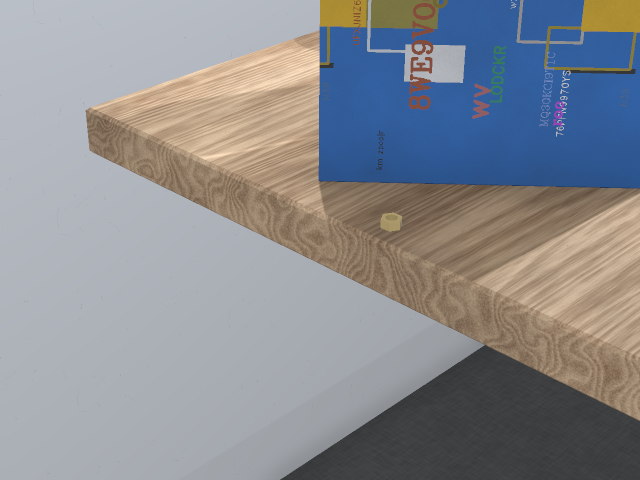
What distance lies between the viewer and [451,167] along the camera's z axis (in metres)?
0.624

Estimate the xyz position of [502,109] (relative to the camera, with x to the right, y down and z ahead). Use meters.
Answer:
(0.092, -0.066, 0.607)

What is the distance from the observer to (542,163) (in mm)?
621

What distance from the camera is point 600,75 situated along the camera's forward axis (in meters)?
0.596

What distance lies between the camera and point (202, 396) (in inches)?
51.15

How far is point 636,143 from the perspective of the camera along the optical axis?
613 mm

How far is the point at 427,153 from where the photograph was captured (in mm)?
620

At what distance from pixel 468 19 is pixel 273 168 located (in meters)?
0.133

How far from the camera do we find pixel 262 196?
0.626 meters

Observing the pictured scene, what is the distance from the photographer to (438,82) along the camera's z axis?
1.973 feet

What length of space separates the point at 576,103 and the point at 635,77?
0.031m

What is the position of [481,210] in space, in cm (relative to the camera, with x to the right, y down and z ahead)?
(8.1, -1.5, 60.4)

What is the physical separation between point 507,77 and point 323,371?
0.888m

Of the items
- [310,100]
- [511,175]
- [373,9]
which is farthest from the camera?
[310,100]

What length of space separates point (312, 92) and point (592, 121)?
19.6cm

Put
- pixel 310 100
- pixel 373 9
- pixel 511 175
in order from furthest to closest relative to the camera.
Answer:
pixel 310 100
pixel 511 175
pixel 373 9

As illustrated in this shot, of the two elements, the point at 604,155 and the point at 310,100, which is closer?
the point at 604,155

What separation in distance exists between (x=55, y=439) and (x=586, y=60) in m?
0.742

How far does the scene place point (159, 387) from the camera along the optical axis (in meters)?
1.244

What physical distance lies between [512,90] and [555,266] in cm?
9.9

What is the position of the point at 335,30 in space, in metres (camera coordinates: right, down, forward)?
(0.008, -0.103, 0.590)

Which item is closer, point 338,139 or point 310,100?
point 338,139
